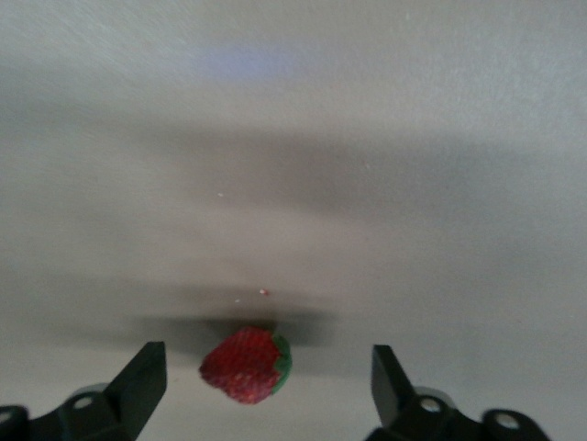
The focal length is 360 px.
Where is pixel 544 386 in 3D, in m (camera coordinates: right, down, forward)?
(0.137, 0.090, 0.193)

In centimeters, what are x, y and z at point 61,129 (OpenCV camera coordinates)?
(-8.8, -3.5, 13.2)

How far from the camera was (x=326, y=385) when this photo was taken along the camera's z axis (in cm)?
18.2

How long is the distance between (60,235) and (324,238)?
0.11 m

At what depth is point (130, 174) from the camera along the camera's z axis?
139 millimetres

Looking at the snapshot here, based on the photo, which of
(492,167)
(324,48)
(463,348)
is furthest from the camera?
(463,348)

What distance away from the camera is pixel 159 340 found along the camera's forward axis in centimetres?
16.6

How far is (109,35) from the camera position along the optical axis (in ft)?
0.40

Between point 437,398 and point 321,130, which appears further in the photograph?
point 321,130

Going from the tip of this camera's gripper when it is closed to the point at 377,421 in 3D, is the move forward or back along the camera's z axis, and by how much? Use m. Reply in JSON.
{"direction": "forward", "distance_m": 0.030}

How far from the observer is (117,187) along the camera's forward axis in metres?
0.14

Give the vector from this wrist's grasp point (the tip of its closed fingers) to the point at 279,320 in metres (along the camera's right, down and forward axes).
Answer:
(0.003, -0.013, 0.004)

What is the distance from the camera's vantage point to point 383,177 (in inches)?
5.79

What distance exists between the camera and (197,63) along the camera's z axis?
0.13m

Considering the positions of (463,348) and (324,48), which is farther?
(463,348)

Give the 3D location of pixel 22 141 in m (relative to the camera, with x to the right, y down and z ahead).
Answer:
(-0.103, -0.030, 0.132)

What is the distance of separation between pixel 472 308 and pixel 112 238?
169 millimetres

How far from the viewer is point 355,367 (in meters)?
0.18

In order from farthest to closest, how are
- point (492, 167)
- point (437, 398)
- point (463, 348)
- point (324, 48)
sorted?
1. point (463, 348)
2. point (492, 167)
3. point (324, 48)
4. point (437, 398)

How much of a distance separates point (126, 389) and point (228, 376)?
4.2 centimetres

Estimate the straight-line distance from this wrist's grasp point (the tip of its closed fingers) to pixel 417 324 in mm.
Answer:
72

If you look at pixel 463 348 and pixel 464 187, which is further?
pixel 463 348

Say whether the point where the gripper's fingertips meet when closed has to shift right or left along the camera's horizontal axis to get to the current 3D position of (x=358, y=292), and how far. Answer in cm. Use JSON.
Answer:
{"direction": "right", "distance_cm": 4.0}

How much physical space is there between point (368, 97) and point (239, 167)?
0.06 m

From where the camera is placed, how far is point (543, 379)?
0.19m

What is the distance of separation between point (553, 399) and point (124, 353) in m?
0.23

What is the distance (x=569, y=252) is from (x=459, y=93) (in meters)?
0.10
